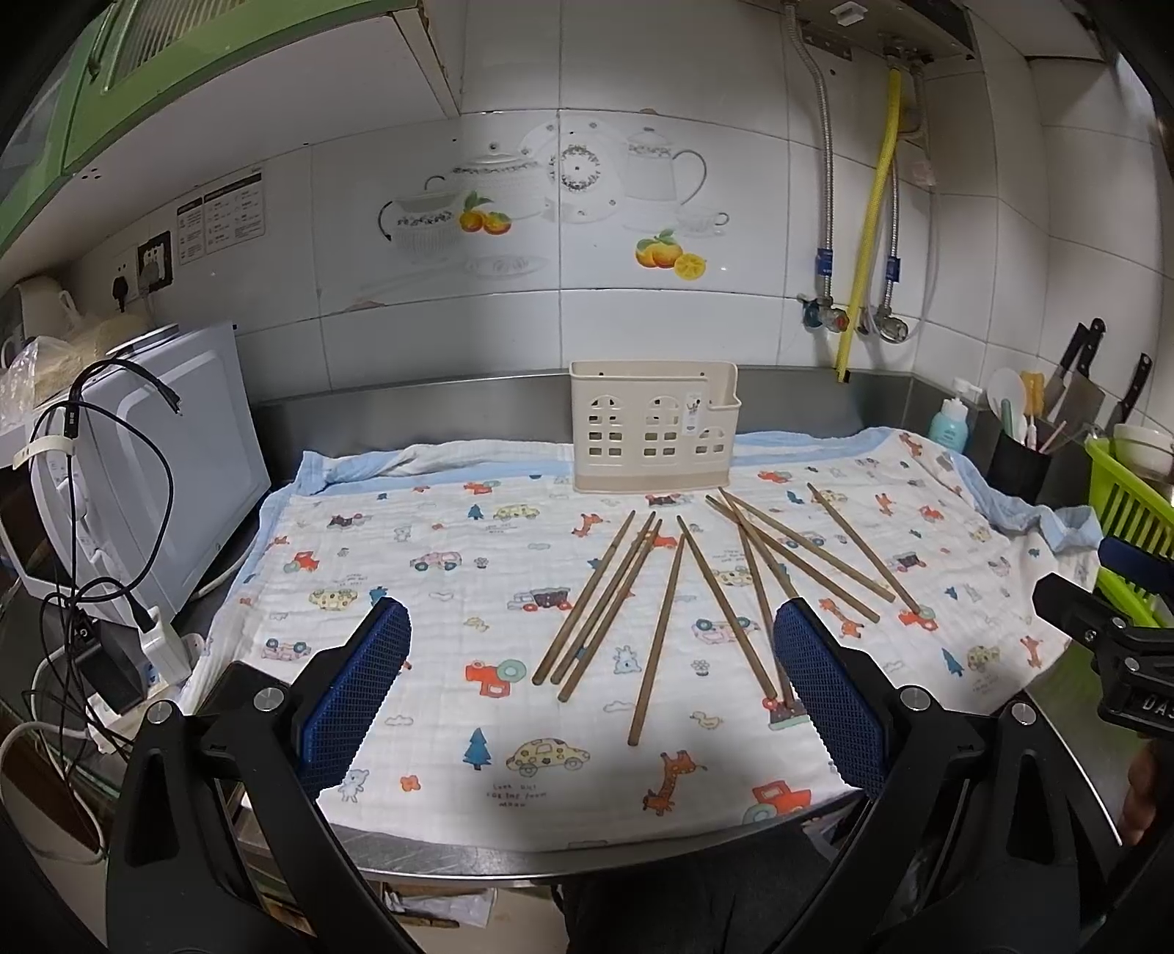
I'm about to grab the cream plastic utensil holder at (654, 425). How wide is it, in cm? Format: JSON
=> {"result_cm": 18.9}
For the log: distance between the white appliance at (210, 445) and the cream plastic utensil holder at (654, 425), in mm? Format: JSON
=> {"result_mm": 519}
